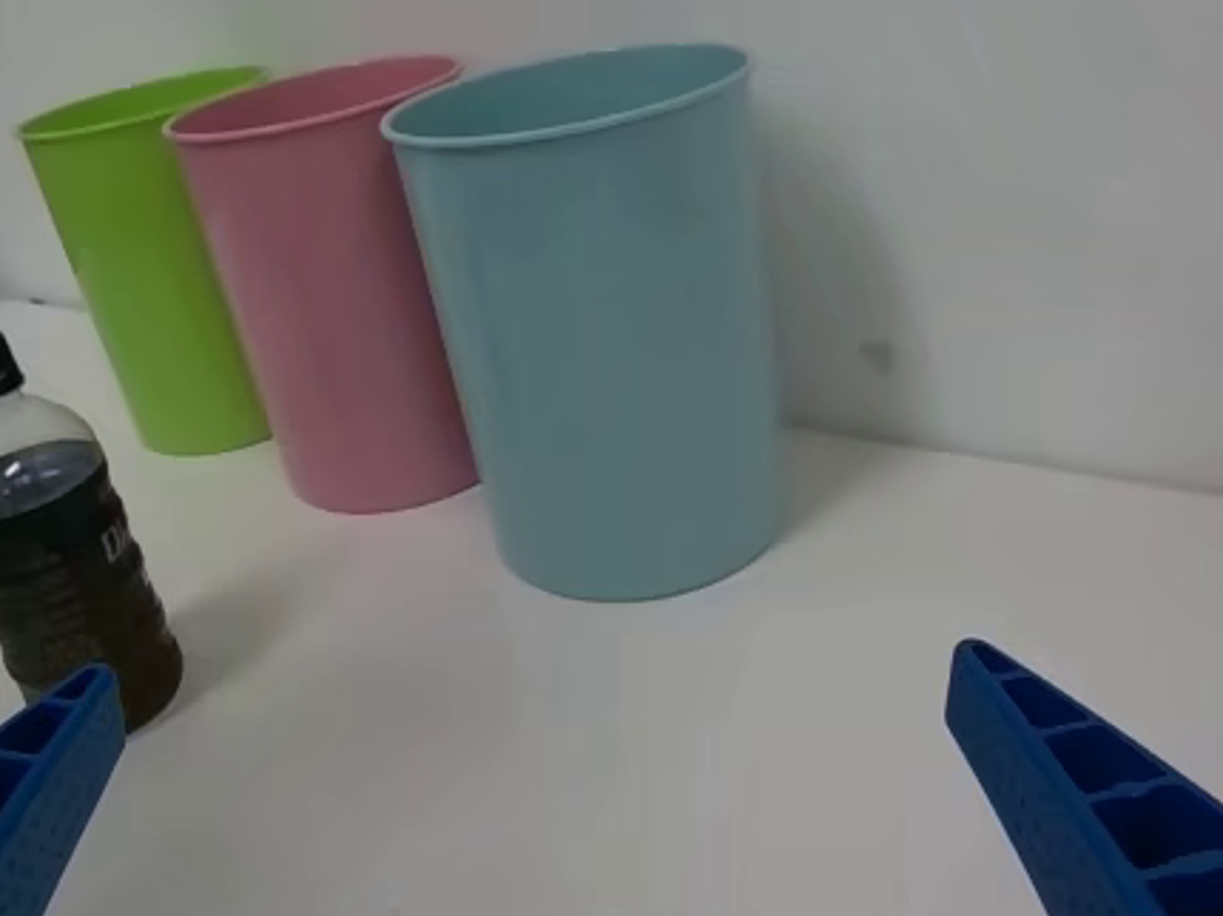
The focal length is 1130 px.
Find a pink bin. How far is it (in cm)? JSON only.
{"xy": [342, 277], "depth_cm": 56.7}
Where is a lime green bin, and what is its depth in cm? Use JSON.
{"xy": [143, 260], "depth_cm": 67.5}
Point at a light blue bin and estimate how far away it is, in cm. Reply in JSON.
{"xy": [607, 314], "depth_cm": 45.7}
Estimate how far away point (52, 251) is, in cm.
107.2
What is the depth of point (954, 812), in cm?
37.8
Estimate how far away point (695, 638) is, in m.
0.485
